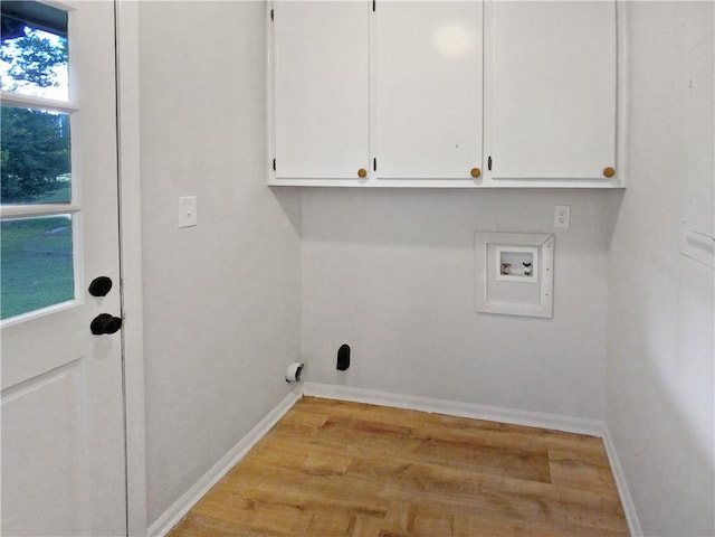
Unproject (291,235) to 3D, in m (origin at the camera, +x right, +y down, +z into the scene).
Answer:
(-0.36, -0.18, 2.85)

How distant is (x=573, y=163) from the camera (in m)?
2.19

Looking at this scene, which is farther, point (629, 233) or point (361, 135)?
point (361, 135)

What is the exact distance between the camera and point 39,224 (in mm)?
1351

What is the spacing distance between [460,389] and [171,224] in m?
1.72

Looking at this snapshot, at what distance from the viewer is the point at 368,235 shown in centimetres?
287

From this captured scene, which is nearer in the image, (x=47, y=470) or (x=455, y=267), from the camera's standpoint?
(x=47, y=470)

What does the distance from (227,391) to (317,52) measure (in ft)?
5.19

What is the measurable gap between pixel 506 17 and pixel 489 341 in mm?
1517

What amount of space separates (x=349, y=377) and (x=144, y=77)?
6.23ft

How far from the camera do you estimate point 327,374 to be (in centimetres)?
304

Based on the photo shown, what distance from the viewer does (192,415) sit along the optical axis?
2.07 meters

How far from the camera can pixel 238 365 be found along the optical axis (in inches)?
94.0

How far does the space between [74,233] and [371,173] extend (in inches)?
53.1

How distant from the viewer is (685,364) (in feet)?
4.43

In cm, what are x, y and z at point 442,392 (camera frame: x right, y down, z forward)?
(46, 66, 284)

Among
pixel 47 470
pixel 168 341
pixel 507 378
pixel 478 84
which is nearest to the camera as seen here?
pixel 47 470

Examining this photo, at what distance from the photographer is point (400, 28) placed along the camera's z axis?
2336 millimetres

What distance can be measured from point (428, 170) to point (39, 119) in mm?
1522

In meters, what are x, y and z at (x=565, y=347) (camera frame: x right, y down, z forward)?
(1.03, 0.39, 2.62)

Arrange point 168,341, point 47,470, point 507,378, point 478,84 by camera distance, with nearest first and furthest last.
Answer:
point 47,470 → point 168,341 → point 478,84 → point 507,378

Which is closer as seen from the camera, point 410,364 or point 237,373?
point 237,373

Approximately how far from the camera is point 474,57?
225 cm
